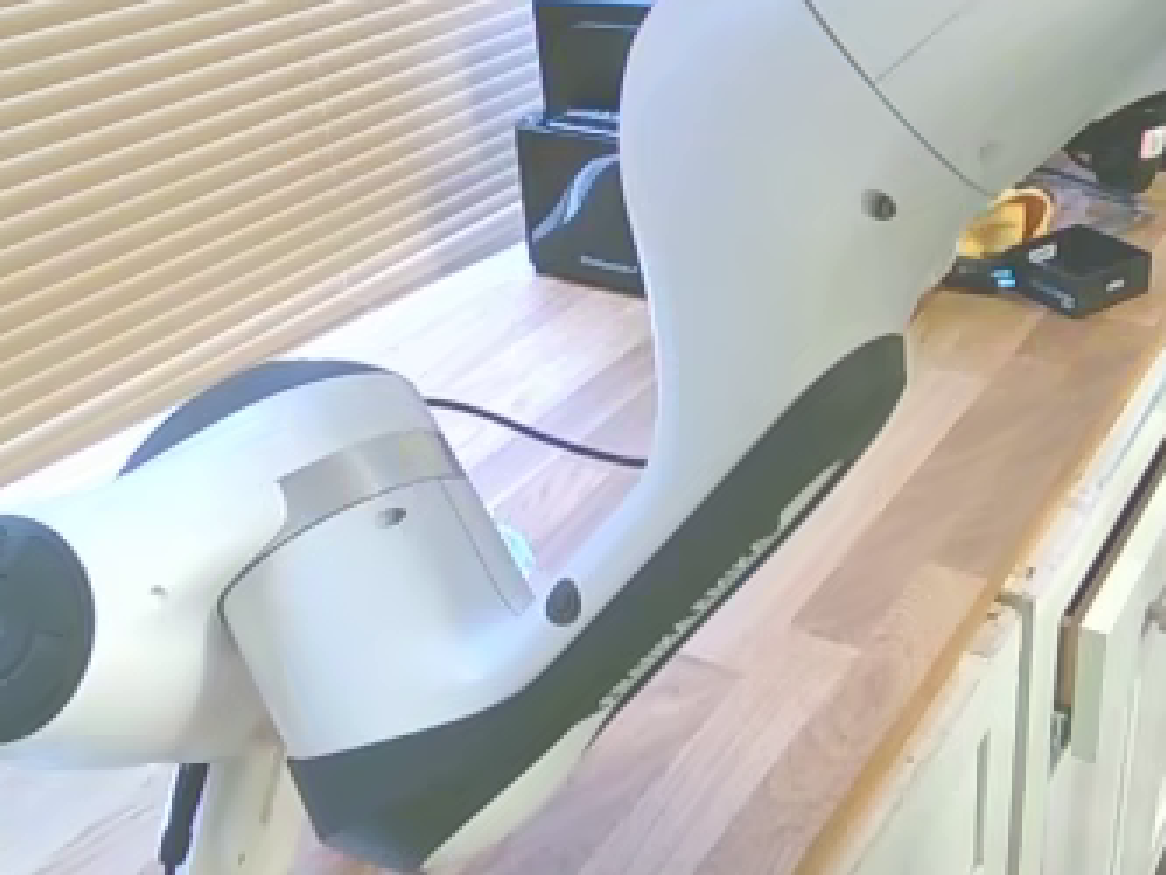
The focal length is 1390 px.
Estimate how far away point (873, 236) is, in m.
0.36
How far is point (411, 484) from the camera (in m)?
0.47
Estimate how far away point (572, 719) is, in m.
0.43
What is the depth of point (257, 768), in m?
0.58
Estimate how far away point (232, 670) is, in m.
0.49
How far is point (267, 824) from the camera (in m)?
0.60
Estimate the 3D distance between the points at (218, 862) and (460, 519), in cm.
21.8
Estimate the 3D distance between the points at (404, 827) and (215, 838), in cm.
18.5
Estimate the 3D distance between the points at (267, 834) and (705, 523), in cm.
33.5
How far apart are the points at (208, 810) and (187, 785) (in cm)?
2.0
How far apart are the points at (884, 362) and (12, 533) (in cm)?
27.1
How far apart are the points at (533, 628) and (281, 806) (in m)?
0.27
